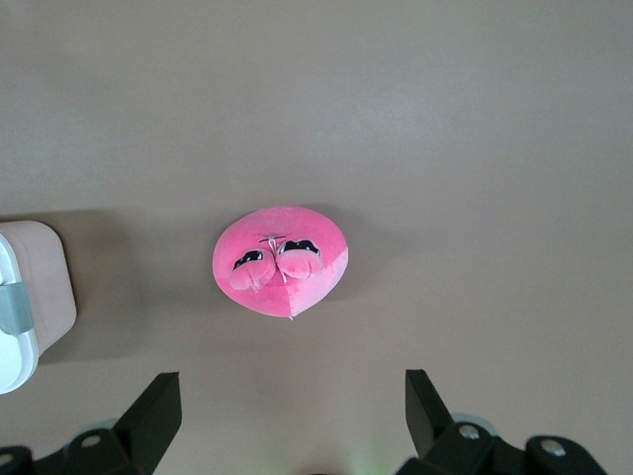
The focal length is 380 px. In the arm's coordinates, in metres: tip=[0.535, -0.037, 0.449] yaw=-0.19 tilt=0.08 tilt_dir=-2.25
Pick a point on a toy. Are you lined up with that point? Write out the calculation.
Toy: at (282, 261)
Where the gripper would land: (316, 238)
Gap right in the picture ~ -0.037 m
Gap up in the picture ~ -0.015 m
Picture right, in the arm's axes = (cos(yaw), sin(yaw)) = (cos(-0.19), sin(-0.19)) = (0.982, -0.189)
Picture up, in the arm's axes = (-sin(yaw), cos(yaw)) = (0.189, 0.982)
Move = gap right * picture right + gap up * picture up = -0.037 * (0.982, -0.189) + (-0.015) * (0.189, 0.982) = (-0.039, -0.008) m
Goal = tip + move = (0.535, -0.037) + (-0.039, -0.008) = (0.496, -0.045) m
Length of the move = sqrt((-0.039)**2 + (-0.008)**2) = 0.040 m
Lined up (within 0.02 m)? 0.040 >= 0.02, so no
